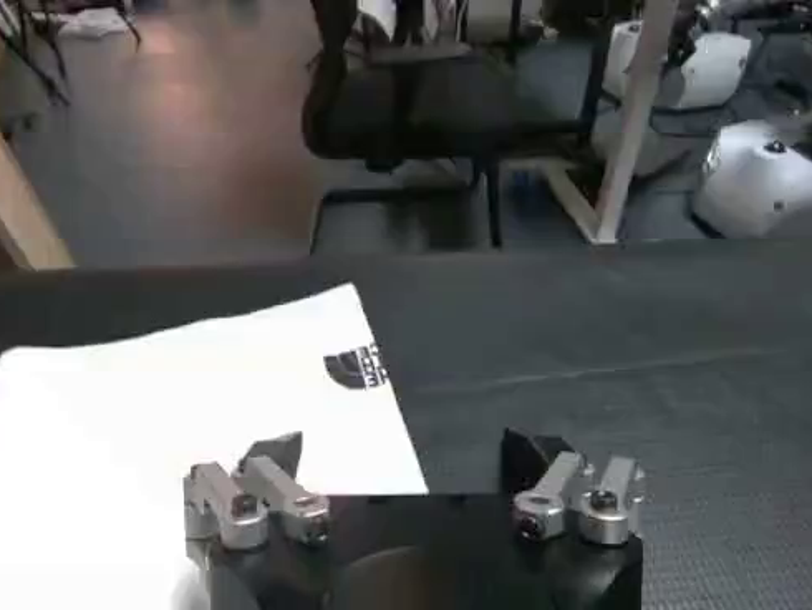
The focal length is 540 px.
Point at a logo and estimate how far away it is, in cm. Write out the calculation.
Location: (355, 368)
Endpoints: (330, 377), (381, 363)
Size in pixels = √((381 − 330)² + (377 − 363)²) = 53 px
Actual size ≈ 2.5 cm
Depth = focal length × actual size ÷ size in pixels = 540 × 2.5 ÷ 53 = 25.5 cm
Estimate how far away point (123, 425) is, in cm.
24.0
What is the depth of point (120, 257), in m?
1.829
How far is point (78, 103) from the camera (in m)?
2.798
